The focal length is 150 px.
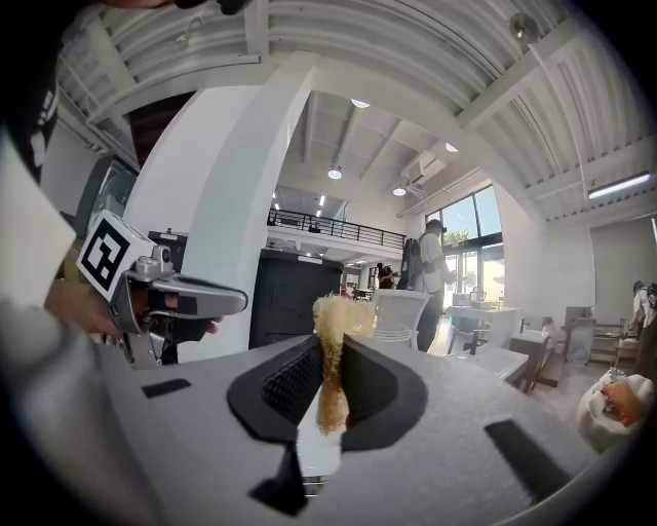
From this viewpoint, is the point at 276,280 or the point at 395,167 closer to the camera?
the point at 276,280

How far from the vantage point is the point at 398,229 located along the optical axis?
699.4cm

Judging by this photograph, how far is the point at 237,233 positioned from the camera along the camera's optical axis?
0.449 m

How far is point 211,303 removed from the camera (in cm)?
13.0

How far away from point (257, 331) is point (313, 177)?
6.232 metres

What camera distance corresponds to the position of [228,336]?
45.0cm

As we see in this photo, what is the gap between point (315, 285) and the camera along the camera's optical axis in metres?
0.830

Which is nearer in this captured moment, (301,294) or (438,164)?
(301,294)

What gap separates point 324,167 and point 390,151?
2.641 meters

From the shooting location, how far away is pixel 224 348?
44.3 cm

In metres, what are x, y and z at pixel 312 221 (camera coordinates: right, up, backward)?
(-0.887, 1.425, -6.337)

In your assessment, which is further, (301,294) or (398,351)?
(301,294)

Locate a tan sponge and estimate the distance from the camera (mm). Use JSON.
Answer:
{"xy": [331, 344], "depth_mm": 91}

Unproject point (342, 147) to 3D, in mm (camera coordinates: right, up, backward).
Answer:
(314, 3946, -4959)

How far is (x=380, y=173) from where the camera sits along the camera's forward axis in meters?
5.874

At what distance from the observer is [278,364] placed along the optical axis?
61 millimetres

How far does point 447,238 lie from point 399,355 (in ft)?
22.021

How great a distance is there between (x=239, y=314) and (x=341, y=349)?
1.836ft
